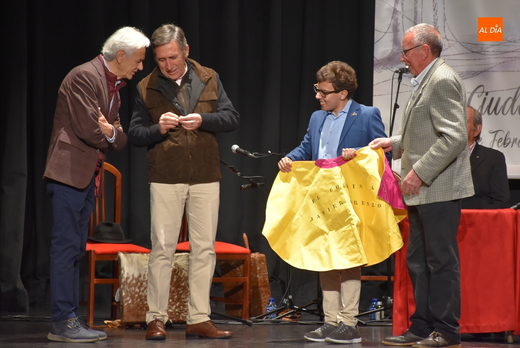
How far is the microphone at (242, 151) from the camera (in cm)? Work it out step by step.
Edges: (232, 145), (253, 157)
Real size parallel to the image plane ≈ 14.2 cm
Apparent size = √((253 - 232)² + (157 - 145)²) = 24 px
Focal length ≈ 2820 px
Distance from the camera = focal length × real size / apparent size = 2820 × 14.2 / 24 = 1668.5 cm
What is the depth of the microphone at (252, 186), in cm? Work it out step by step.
Edges: (240, 188), (264, 183)
Real size parallel to the image plane ≈ 14.5 cm
Apparent size = √((264 - 240)² + (188 - 183)²) = 25 px
Distance from the camera = focal length × real size / apparent size = 2820 × 14.5 / 25 = 1635.6 cm
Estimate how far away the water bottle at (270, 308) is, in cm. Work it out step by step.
Edges: (271, 297), (270, 319)
Real size parallel to the image plane ≈ 13.5 cm
Apparent size = √((271 - 270)² + (319 - 297)²) = 22 px
Distance from the camera = focal length × real size / apparent size = 2820 × 13.5 / 22 = 1730.5 cm
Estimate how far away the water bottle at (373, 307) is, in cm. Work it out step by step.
Edges: (373, 298), (371, 320)
Real size parallel to the image plane ≈ 13.6 cm
Apparent size = √((373 - 371)² + (320 - 298)²) = 22 px
Distance from the camera = focal length × real size / apparent size = 2820 × 13.6 / 22 = 1743.3 cm
